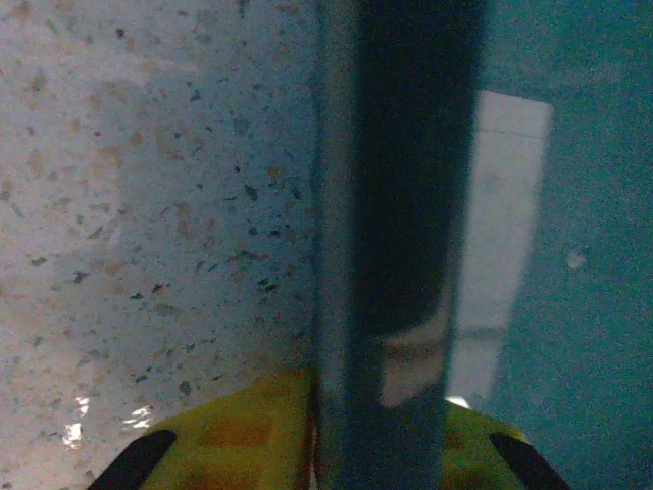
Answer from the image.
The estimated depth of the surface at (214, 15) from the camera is 2.7in.
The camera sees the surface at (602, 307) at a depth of 4.7in.
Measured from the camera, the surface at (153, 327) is 3.2in away.
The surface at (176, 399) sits 3.4in from the camera.
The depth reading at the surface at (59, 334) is 3.0in.
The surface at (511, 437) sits 2.4in from the camera.
